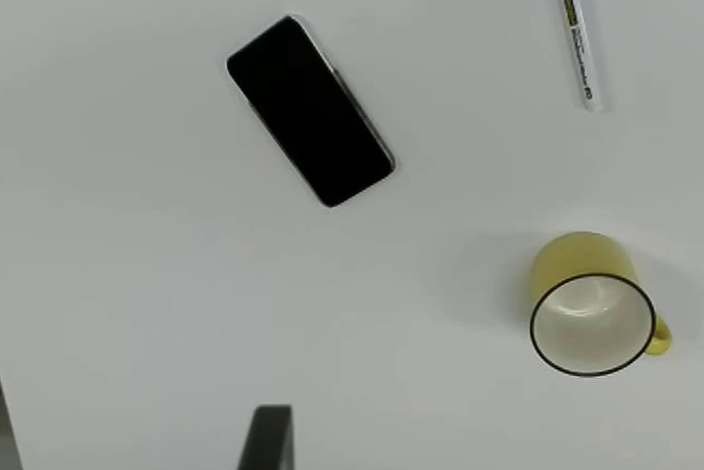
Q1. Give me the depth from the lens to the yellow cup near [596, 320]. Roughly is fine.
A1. About 0.69 meters

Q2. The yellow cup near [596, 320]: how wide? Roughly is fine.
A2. About 0.10 meters

